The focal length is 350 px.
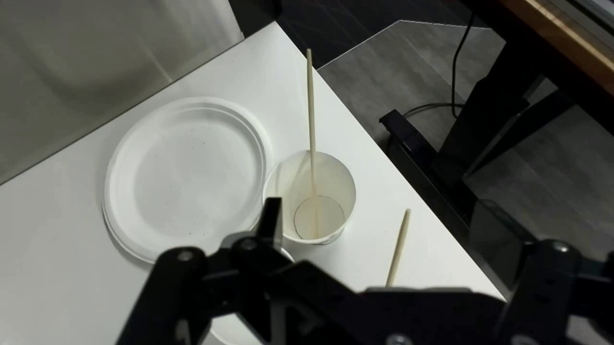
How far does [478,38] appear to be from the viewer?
1507 millimetres

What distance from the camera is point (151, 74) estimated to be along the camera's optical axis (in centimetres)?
48.9

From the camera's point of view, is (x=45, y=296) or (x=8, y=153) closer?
(x=45, y=296)

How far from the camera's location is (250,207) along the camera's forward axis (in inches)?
16.99

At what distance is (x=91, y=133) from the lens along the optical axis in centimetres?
50.9

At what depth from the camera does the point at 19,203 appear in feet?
1.582

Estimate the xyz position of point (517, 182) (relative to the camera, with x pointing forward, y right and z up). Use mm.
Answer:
(1266, 747, -31)

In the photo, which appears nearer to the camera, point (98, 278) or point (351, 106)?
point (98, 278)

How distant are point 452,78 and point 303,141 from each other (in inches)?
47.50

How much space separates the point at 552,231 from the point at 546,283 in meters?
1.349

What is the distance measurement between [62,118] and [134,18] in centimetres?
17.1

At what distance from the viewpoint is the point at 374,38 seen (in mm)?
1572

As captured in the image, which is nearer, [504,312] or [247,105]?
[504,312]

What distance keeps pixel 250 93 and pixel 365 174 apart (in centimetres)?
20.2

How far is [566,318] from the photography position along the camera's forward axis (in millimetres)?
77

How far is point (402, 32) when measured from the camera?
1.571 m

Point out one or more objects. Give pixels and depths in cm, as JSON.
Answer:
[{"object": "white coffee cup", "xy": [348, 180], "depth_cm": 34.0}, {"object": "white plate", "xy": [192, 173], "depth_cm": 46.3}]

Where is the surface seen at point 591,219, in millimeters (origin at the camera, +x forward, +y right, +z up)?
(1186, 949, -152)
